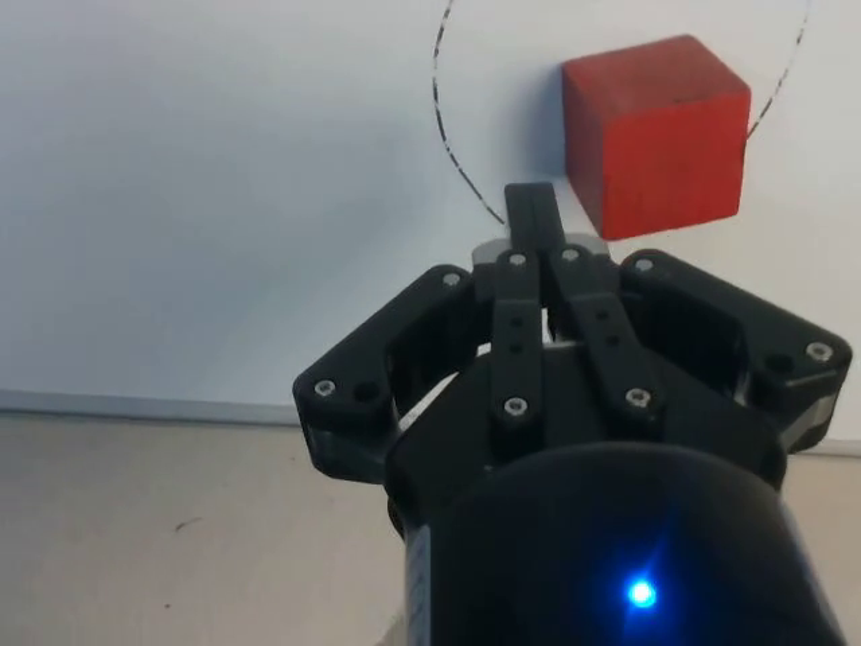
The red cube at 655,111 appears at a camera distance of 26.8 centimetres.
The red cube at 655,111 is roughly 6.7 centimetres across.
